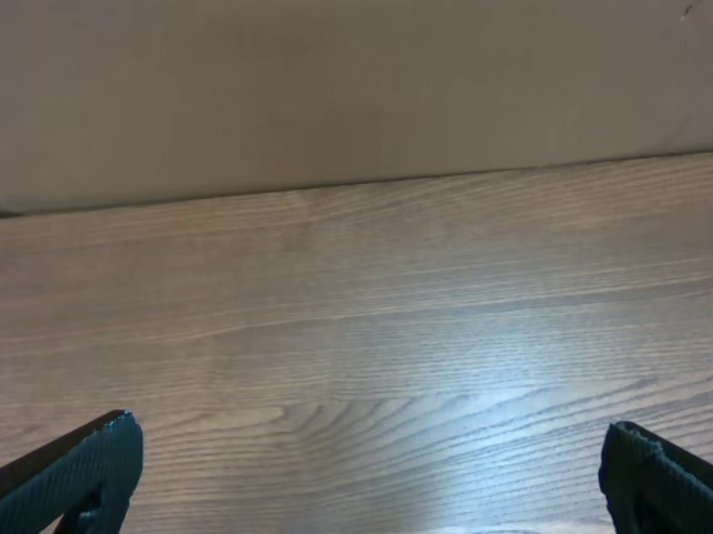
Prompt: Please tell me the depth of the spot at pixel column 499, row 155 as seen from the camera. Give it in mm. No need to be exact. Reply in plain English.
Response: The spot at pixel column 499, row 155 sits about 534 mm away.

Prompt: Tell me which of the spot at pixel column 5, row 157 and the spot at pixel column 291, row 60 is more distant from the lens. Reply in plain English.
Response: The spot at pixel column 5, row 157, it's more distant.

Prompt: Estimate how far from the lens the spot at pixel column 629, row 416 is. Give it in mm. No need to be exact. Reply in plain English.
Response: I'd say 456 mm.

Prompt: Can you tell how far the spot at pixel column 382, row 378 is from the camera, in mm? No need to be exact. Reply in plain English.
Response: Around 494 mm.

